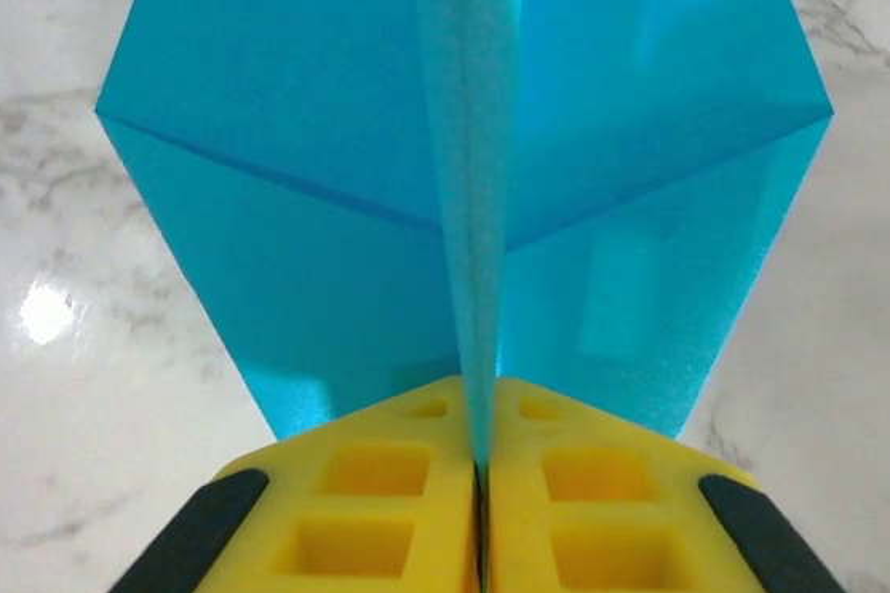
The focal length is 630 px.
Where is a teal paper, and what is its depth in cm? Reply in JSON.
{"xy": [568, 218], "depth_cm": 9.1}
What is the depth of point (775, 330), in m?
0.149
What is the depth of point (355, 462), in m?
0.070
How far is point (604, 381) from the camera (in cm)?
9.7
